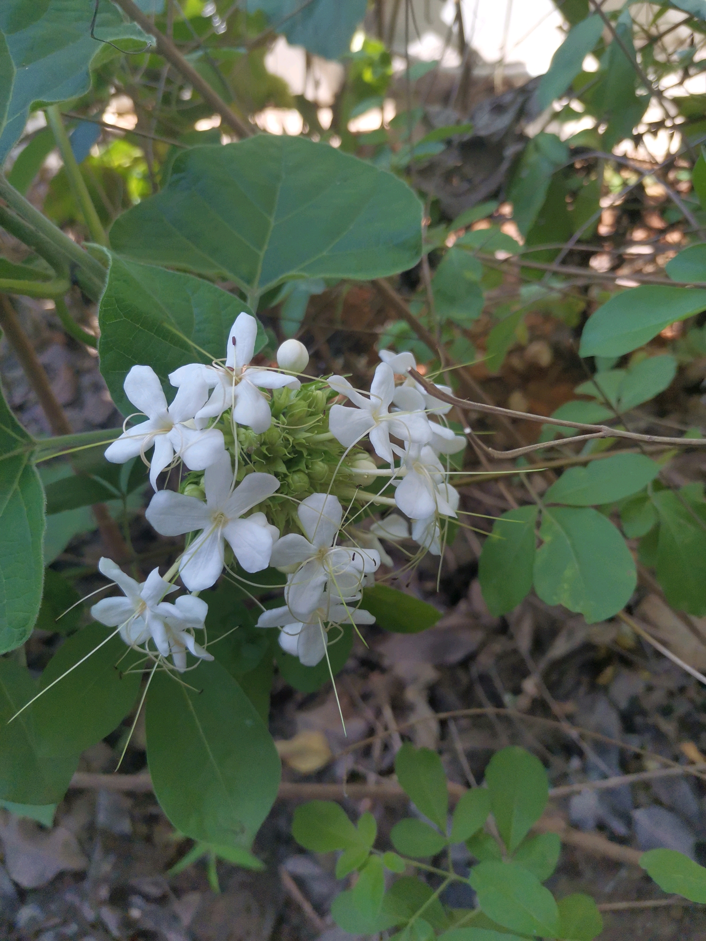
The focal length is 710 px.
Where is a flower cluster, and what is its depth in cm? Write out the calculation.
Location: (280, 490)
Opposite edges: (91, 611), (447, 405)
Span in pixels = √((447 − 91)² + (611 − 405)²) = 411 px
Real span ≈ 10.6 cm
Distance = focal length × real span ÷ span in pixels = 710 × 10.6 ÷ 411 = 18.3 cm
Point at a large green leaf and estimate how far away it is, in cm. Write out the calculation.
Location: (274, 216)
Opposite edges: (121, 216), (421, 216)
Span in pixels = 421 − 121 = 300 px
Real span ≈ 10.4 cm
Distance = focal length × real span ÷ span in pixels = 710 × 10.4 ÷ 300 = 24.6 cm
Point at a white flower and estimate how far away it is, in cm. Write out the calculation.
Location: (217, 523)
Opposite edges: (162, 534), (278, 485)
Span in pixels = √((278 − 162)² + (534 − 485)²) = 126 px
Real span ≈ 3.0 cm
Distance = focal length × real span ÷ span in pixels = 710 × 3.0 ÷ 126 = 16.9 cm
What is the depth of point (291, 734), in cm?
32.3
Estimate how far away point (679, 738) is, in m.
0.296
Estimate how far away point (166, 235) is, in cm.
24.3
